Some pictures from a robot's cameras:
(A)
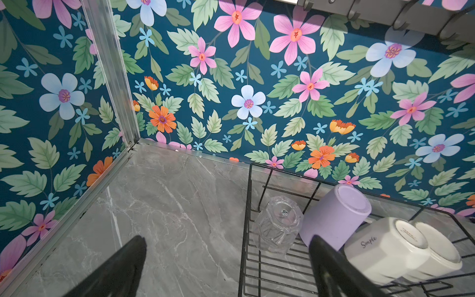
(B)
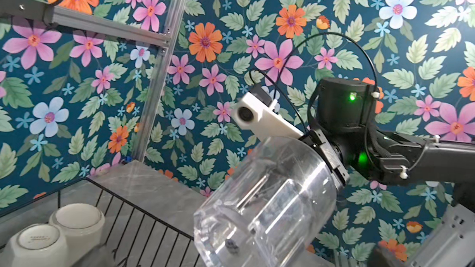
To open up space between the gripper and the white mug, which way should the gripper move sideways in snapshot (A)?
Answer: Left
